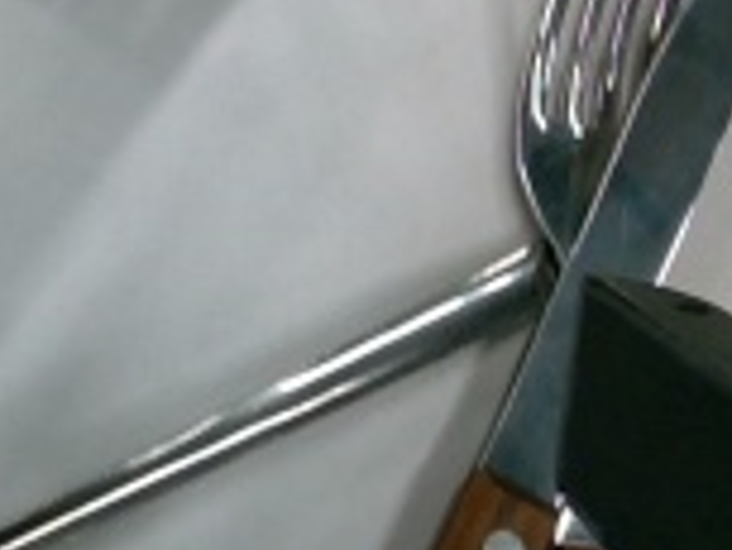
Q: How far back from the lens is the all-metal fork near (265, 413)? No need to be exact. Tell me briefly.
A: 0.16m from the camera.
Q: How far back from the lens is point (160, 241)? No need to be exact. Tell me briefly.
A: 0.16m from the camera.
Q: How far back from the lens is point (485, 437)? No need to be exact. Tell me briefly.
A: 0.17m from the camera.
Q: How far back from the lens is point (289, 413)? No need to be exact. Tell me briefly.
A: 0.16m from the camera.
Q: How far back from the lens is point (514, 466)? No need to be exact. Tell me briefly.
A: 0.16m from the camera.
Q: How far back from the lens is point (638, 40)? No need to be exact. Tell me briefly.
A: 0.18m from the camera.
